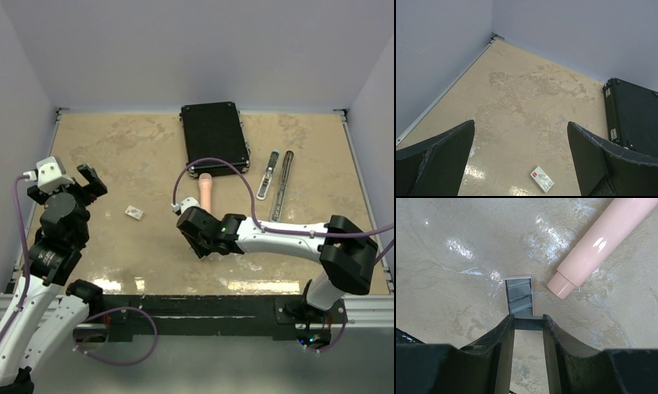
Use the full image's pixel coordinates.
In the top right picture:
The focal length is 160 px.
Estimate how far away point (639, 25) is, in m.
0.493
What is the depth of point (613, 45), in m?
0.561
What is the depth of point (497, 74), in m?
0.552
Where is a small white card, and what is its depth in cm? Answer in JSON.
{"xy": [542, 179], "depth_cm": 37.0}
